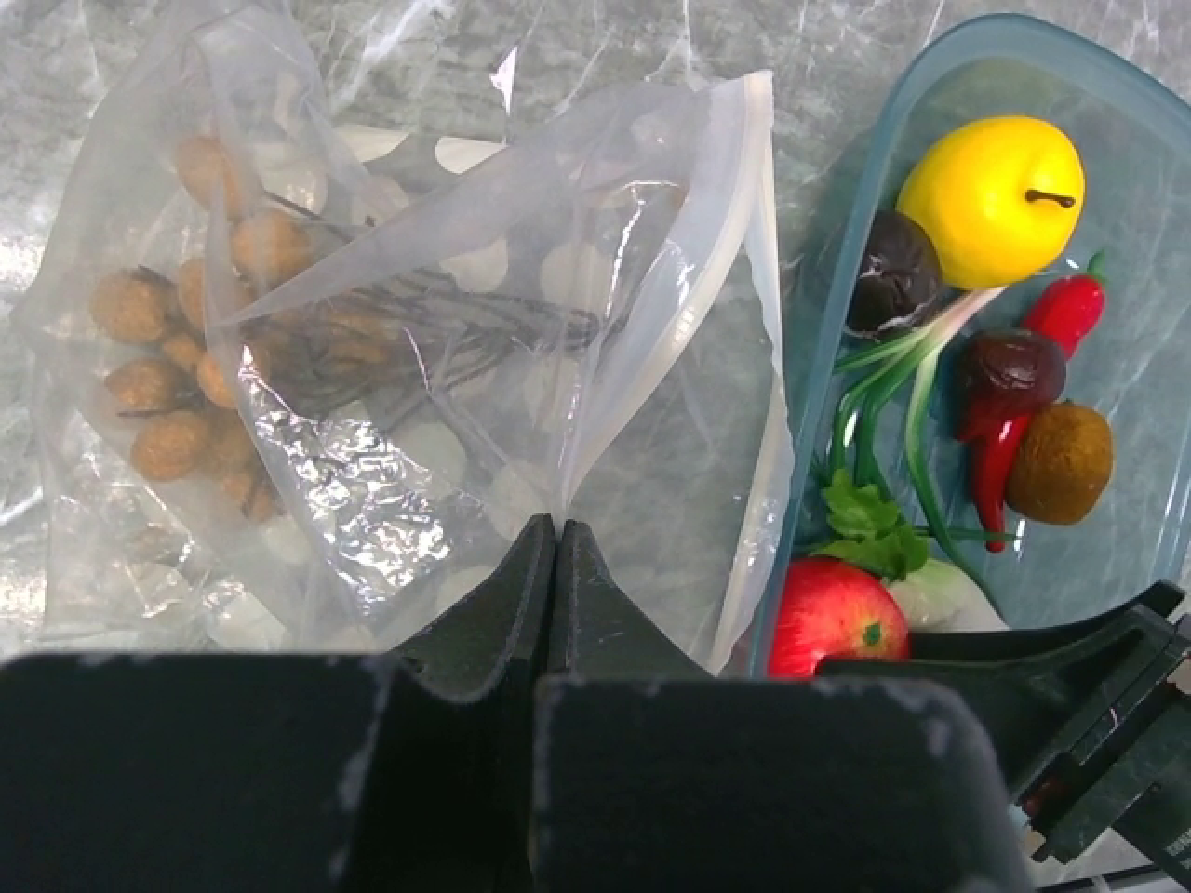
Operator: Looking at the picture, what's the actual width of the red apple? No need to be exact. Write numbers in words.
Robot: six centimetres
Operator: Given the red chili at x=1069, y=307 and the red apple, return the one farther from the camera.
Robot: the red chili
